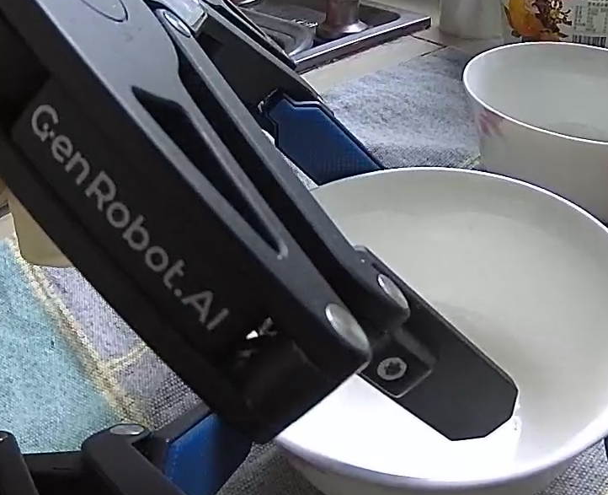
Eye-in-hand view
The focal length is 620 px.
Query: Is the spot at (414, 305) more than 20 centimeters from where the picture was taken? Answer yes or no.
Result: no
Query: Next, the distance between the spot at (414, 305) and the spot at (153, 104). In centimetres, please.
Result: about 5.4 centimeters
Query: camera to the spot at (141, 289) distance pls
In centimetres, please.
Result: about 7.0 centimeters
Query: Is the spot at (61, 332) in excess of 37 centimeters from the lens? Answer yes or no.
Result: no
Query: Work out whether the spot at (504, 306) or the spot at (20, 405) is the more distant one.
Result: the spot at (20, 405)
Query: i need the depth for the spot at (265, 317)
In centimetres, please.
Result: about 7.2 centimeters
Query: what is distance of the spot at (153, 104) to the camera
In centimetres, please.
Result: about 7.4 centimeters
